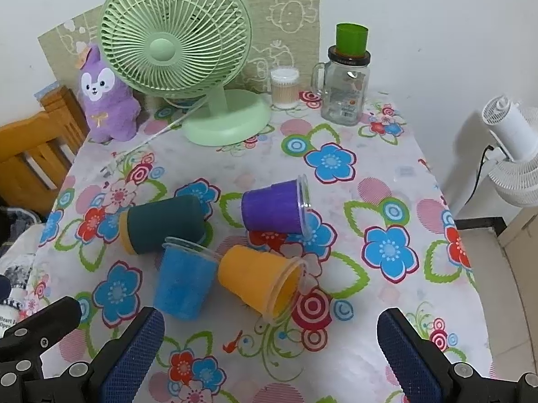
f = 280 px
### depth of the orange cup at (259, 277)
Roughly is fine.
0.28 m

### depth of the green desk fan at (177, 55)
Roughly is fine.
0.29 m

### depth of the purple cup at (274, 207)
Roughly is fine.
0.33 m

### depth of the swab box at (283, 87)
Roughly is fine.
0.48 m

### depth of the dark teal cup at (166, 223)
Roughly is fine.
0.34 m

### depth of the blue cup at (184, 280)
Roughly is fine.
0.29 m

